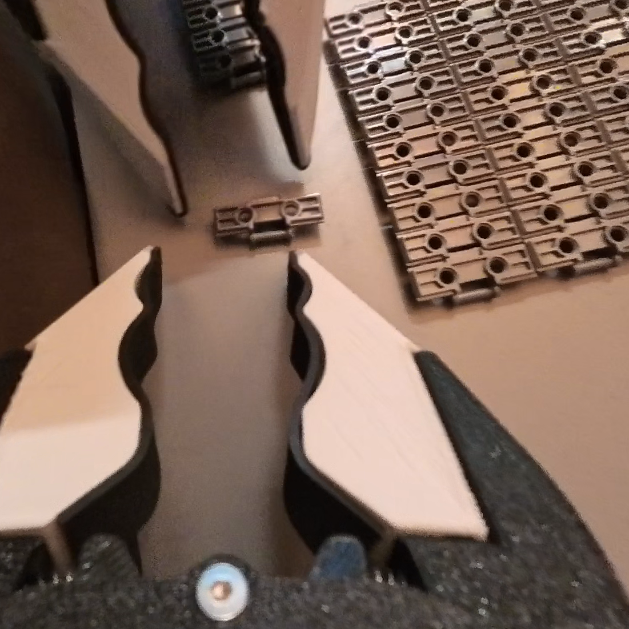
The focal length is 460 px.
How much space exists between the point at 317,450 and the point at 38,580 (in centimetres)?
4.3

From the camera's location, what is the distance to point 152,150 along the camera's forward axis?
133mm

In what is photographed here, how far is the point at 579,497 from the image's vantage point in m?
0.153

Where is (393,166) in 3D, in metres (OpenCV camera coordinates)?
(0.026, -0.053, 0.168)

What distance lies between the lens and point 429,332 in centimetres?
16.1

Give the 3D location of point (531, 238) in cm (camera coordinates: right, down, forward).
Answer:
(6.8, -2.6, 16.4)

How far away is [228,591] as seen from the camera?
0.179ft

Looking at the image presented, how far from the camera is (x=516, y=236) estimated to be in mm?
163

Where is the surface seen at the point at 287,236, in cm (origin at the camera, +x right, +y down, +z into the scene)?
(-1.1, -2.8, 16.4)

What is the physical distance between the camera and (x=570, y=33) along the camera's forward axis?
0.606 ft

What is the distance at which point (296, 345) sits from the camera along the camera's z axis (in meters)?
0.118

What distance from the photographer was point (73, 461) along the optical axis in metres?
0.066

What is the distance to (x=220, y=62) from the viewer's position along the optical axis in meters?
0.175
